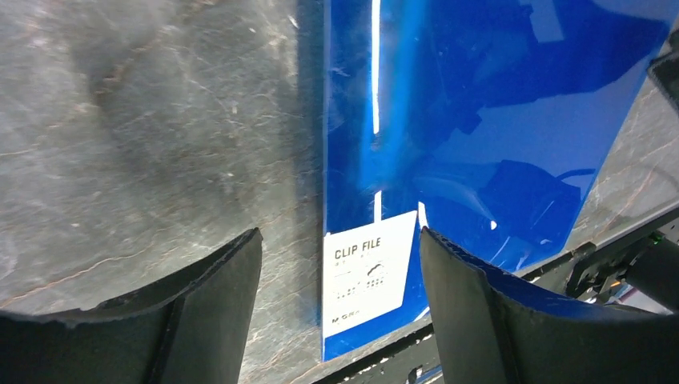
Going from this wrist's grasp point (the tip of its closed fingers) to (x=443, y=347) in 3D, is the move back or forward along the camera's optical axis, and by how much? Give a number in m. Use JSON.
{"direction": "back", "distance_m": 0.036}

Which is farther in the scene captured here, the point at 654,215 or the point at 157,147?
the point at 654,215

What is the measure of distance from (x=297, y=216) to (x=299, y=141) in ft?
0.129

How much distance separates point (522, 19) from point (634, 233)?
1.080 ft

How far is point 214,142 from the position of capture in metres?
0.135

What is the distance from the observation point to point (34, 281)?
13.1 cm

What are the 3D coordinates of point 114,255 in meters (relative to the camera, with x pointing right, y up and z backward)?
(-0.094, -0.025, -0.140)

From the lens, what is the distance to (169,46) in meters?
0.113

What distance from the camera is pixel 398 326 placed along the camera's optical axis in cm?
23.8

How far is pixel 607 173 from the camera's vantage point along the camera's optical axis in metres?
0.284

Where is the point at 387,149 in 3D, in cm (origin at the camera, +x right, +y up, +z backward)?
(2.0, 2.1, -16.6)

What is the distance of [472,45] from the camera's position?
16.2cm

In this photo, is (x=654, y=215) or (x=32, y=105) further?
(x=654, y=215)

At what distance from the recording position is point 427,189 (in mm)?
192

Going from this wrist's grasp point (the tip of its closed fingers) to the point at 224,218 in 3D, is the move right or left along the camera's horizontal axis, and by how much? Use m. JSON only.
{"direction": "left", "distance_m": 0.051}

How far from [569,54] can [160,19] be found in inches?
8.11

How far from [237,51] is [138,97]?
0.037 metres

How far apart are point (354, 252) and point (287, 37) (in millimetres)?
109

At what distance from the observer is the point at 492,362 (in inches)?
3.01

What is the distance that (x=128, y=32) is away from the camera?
107 mm

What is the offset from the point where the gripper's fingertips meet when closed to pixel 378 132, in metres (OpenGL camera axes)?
(0.017, 0.046, -0.010)

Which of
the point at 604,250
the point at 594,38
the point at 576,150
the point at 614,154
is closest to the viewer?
the point at 594,38

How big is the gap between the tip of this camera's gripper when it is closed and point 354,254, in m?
0.039

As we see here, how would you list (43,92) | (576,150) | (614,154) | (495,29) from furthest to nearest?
(614,154) > (576,150) > (495,29) > (43,92)

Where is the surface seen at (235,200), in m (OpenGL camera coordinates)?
(-0.048, -0.003, -0.151)

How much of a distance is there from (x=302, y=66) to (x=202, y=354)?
104 mm

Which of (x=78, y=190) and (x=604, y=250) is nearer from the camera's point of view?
(x=78, y=190)
